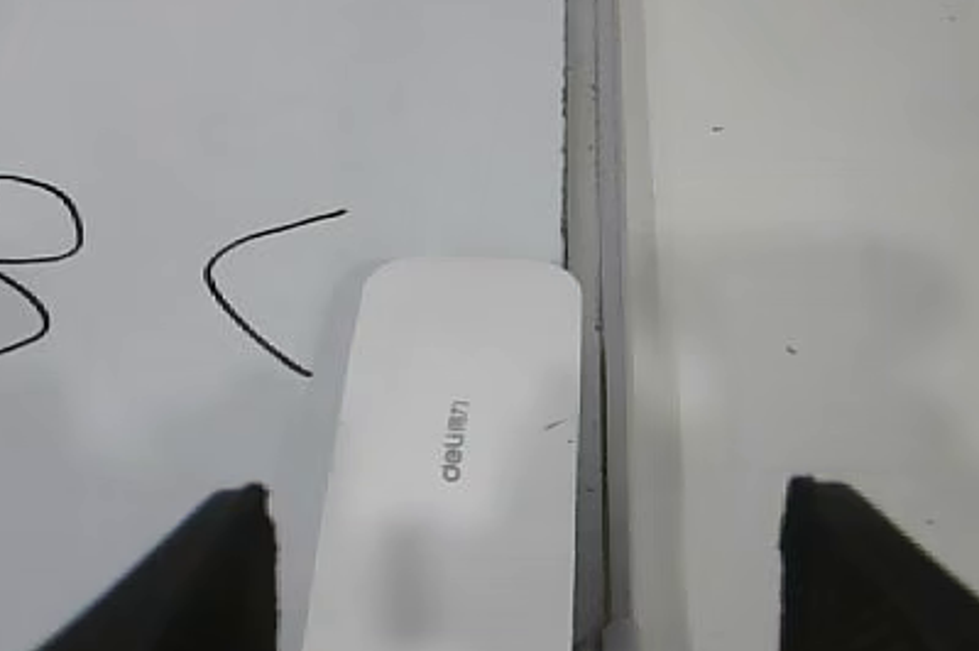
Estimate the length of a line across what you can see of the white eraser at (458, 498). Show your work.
Actual span ≈ 6.1 cm
Edge pixels: (326, 493), (575, 504)
Apparent span = sqrt((575 - 326)^2 + (504 - 493)^2) = 249 px
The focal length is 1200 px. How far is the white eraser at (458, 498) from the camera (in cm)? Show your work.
Distance from the camera = focal length * actual span / apparent span = 1200 * 6.1 / 249 = 29.4 cm
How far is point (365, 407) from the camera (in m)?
0.31
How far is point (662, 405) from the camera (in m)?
0.36
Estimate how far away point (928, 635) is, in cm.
8.8
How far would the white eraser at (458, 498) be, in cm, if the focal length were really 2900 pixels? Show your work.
Distance from the camera = focal length * actual span / apparent span = 2900 * 6.1 / 249 = 71.0 cm
